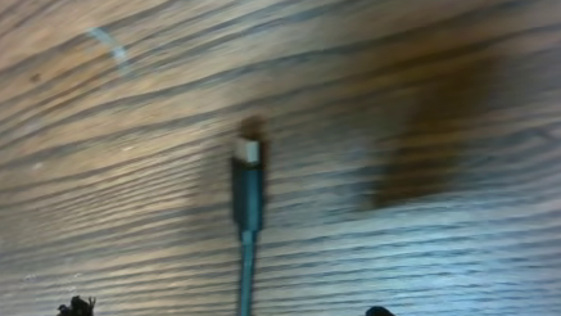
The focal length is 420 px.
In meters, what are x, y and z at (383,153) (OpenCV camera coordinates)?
(0.027, -0.001, 0.114)

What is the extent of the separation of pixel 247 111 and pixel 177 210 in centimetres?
4.3

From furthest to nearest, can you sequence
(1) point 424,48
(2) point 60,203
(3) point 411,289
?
(2) point 60,203
(3) point 411,289
(1) point 424,48

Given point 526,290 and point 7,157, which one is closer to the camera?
point 526,290

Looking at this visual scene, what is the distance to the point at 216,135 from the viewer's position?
0.405 ft

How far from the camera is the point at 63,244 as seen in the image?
15.5cm

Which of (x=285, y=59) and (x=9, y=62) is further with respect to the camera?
(x=9, y=62)

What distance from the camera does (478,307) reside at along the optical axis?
0.406 ft

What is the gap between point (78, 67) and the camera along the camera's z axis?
0.126 m

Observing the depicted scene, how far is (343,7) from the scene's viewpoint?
10.4 cm

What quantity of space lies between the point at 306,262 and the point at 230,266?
26mm

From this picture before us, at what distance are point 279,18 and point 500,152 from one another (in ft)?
0.210

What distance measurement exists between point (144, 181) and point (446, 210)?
0.092 meters

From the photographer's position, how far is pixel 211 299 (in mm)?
147

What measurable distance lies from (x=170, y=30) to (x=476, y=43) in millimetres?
78

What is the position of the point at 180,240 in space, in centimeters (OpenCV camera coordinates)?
(-3.5, 2.9, 14.0)

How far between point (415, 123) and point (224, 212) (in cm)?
6.2

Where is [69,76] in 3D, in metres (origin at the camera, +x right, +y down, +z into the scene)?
(-0.067, -0.026, 0.128)

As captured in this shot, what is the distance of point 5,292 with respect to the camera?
17.5 centimetres

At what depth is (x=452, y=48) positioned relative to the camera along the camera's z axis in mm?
102

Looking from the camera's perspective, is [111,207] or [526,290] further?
[111,207]

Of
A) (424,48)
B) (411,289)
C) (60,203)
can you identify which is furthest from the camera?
(60,203)

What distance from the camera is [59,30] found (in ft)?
0.403
